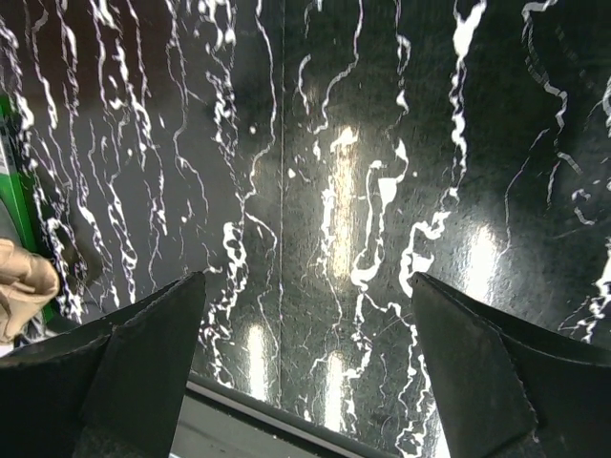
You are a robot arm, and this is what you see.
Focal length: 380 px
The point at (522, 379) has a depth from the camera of 0.071 metres.
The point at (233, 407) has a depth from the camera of 0.438 metres.
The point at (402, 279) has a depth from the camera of 0.291 metres.
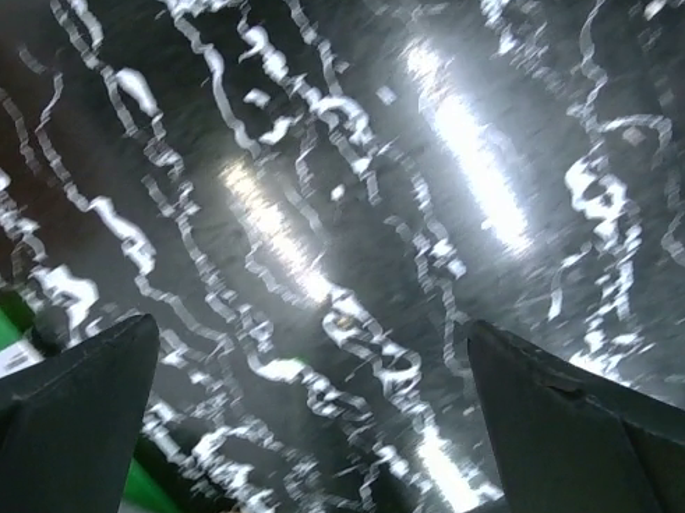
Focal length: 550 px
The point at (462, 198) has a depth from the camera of 0.317 metres.
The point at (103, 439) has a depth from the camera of 0.108 metres.
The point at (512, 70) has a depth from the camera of 0.292 metres.
